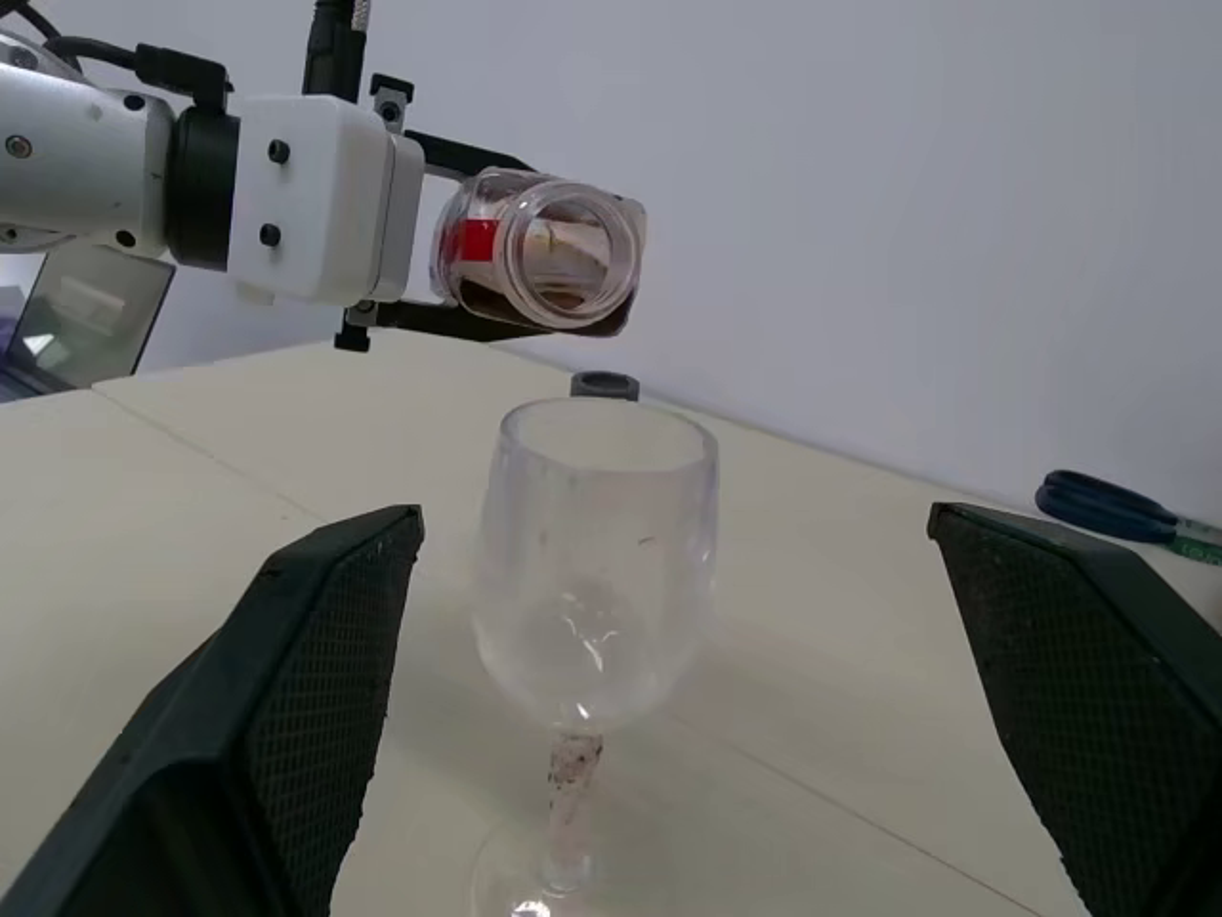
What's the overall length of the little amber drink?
59 mm
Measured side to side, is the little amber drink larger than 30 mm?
Yes
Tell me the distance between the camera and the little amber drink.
209 mm
